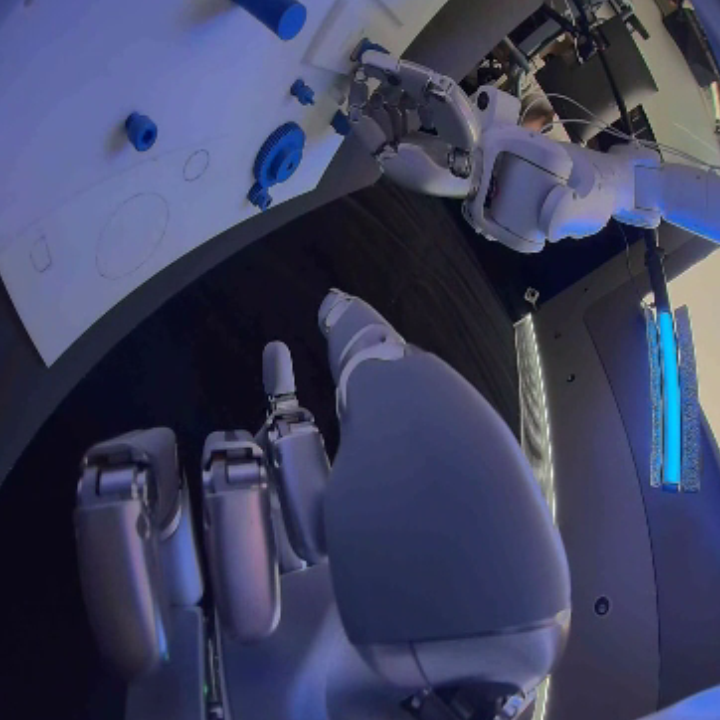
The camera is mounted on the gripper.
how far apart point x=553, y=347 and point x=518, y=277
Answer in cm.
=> 62
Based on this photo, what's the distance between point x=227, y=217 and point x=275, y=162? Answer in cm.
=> 7
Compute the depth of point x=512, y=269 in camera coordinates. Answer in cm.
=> 226
